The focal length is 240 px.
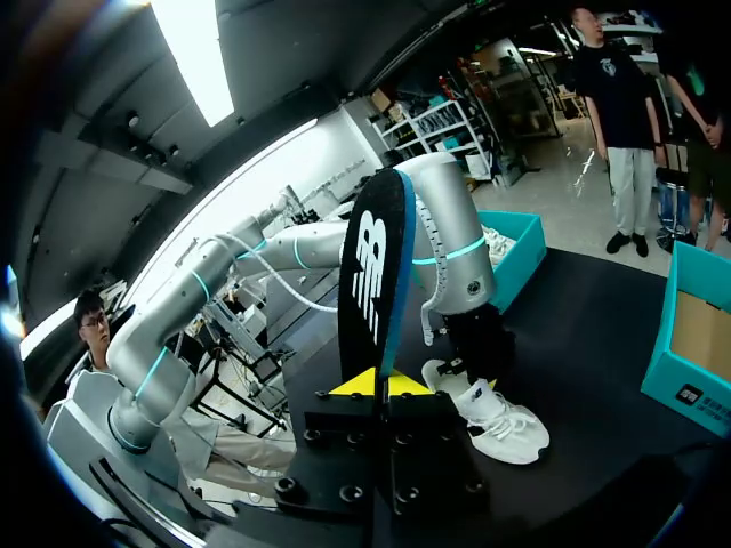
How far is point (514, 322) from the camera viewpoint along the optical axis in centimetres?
53.0

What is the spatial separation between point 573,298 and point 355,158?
467.2 cm

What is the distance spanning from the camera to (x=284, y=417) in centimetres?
177.3

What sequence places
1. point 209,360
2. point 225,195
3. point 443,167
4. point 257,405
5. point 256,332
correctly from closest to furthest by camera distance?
point 443,167, point 209,360, point 257,405, point 256,332, point 225,195

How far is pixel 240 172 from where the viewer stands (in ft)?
11.54

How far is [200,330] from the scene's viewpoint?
1.73 meters

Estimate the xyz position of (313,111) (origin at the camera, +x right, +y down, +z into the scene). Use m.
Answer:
(-1.392, -3.367, 3.749)

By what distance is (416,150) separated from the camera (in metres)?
4.13

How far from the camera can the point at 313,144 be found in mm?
3948

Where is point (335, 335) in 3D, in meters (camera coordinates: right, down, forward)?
(-0.194, 0.216, 0.930)

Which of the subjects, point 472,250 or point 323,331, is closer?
point 472,250

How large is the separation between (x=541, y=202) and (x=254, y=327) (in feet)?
11.58

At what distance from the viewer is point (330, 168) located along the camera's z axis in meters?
4.15

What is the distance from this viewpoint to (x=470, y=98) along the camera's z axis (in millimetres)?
2319

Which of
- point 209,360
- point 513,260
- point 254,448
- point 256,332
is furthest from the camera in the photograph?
point 256,332

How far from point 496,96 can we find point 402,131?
2.09 meters

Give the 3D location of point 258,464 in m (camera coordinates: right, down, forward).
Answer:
(-0.674, 0.988, 0.879)

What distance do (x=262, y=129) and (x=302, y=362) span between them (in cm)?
455.8

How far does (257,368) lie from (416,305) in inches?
65.77

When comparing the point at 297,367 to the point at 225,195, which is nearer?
the point at 297,367

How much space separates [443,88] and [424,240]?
333.7 centimetres

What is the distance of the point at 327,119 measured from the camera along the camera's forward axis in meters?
3.92

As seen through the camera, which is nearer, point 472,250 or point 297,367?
point 472,250
